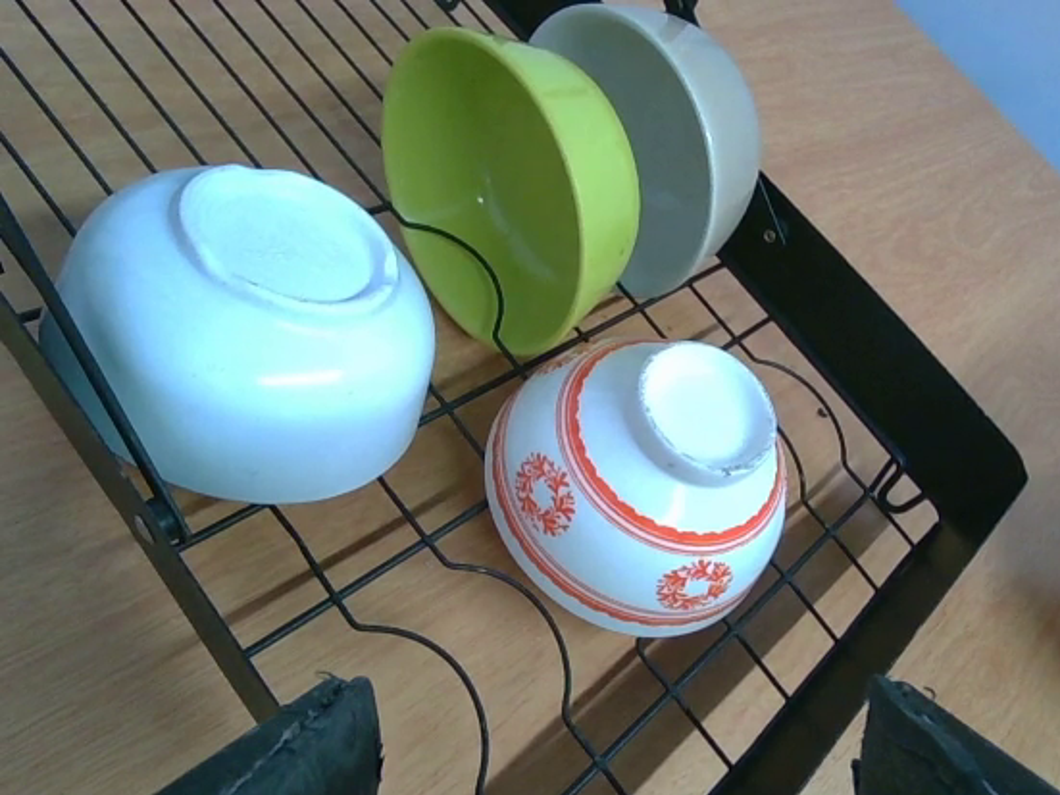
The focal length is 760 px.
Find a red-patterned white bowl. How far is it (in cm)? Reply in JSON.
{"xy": [635, 472], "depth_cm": 22.5}
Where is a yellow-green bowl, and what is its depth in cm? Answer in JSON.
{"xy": [506, 145], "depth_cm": 29.3}
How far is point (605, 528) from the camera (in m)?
0.225
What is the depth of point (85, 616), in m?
0.220
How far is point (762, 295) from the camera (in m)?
0.365
